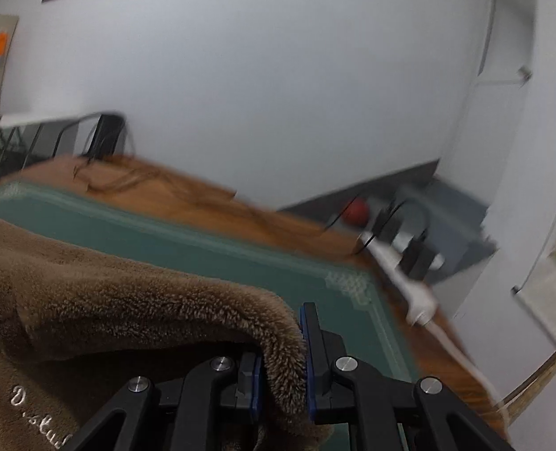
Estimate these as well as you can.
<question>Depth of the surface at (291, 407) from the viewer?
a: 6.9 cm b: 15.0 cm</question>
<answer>a</answer>
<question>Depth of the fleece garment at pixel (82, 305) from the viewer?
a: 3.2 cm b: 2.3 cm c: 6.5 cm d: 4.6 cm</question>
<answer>c</answer>
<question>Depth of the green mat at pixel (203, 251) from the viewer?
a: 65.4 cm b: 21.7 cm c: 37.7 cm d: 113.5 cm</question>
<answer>c</answer>
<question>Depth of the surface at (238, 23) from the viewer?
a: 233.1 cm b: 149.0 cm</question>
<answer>b</answer>
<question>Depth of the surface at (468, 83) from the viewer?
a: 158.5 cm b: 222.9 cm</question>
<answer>a</answer>
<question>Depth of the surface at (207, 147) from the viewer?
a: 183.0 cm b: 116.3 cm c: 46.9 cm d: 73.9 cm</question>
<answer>a</answer>
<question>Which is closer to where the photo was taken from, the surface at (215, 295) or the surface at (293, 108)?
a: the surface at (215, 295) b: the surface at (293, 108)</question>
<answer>a</answer>
